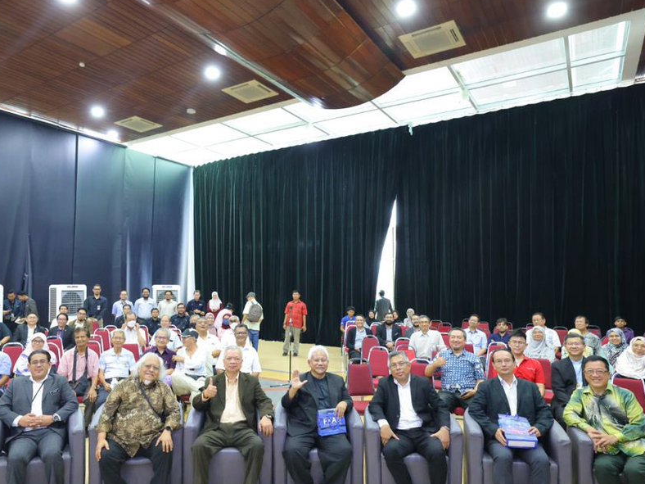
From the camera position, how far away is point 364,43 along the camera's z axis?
619 cm

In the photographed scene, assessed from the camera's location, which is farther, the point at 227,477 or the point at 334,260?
the point at 334,260

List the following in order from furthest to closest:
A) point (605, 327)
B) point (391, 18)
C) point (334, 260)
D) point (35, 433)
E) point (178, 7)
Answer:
point (334, 260), point (605, 327), point (391, 18), point (178, 7), point (35, 433)

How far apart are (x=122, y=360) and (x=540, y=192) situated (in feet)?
27.7

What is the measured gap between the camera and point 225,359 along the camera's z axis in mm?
3455

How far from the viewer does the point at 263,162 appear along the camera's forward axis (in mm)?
13081

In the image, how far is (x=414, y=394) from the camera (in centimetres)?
357

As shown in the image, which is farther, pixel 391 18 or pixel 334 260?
pixel 334 260

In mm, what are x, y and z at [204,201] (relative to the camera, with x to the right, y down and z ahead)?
(-3682, -1242, 13815)

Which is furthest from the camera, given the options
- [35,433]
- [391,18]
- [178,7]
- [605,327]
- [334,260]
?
[334,260]

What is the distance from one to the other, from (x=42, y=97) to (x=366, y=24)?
613 centimetres

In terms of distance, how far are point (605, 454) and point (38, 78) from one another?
8.84m

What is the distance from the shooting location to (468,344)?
6.14 metres

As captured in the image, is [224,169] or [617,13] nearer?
[617,13]

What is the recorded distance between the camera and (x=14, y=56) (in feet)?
21.3

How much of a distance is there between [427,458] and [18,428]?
2.98 meters

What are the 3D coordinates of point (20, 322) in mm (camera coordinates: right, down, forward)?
(-5270, 1401, 7359)

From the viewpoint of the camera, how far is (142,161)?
40.0 feet

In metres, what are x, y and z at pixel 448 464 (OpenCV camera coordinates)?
(0.90, 1.62, 3.37)

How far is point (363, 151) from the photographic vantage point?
38.3 ft

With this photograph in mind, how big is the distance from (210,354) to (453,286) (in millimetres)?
6852

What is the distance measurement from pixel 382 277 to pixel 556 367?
7222 millimetres

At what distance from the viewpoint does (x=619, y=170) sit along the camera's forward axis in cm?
908
